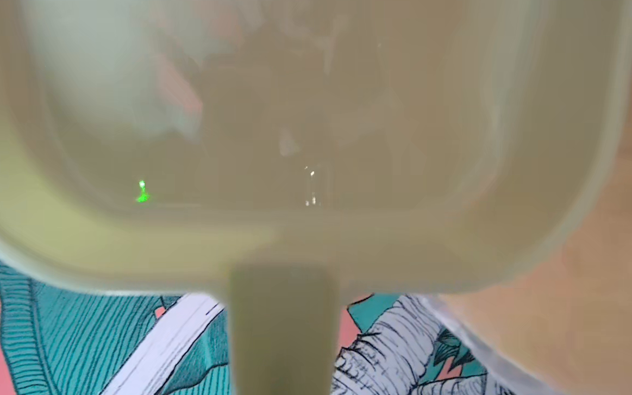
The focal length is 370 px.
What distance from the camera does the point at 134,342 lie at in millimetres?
371

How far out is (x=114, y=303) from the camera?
38.1 centimetres

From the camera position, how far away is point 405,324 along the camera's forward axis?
1.505 ft

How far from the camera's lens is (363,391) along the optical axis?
1.360 ft

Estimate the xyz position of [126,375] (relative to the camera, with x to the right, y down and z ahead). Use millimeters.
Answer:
(-202, 177, 356)

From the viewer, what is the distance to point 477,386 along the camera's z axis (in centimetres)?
45.3

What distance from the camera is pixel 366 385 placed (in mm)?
418

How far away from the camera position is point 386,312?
0.46 m

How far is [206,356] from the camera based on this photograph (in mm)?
384

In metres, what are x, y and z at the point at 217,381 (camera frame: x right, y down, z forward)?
(-0.110, 0.189, 0.377)

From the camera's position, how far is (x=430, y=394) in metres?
0.43

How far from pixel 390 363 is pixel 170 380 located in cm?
25.5

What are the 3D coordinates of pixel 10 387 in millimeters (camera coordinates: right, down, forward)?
(-309, 179, 325)
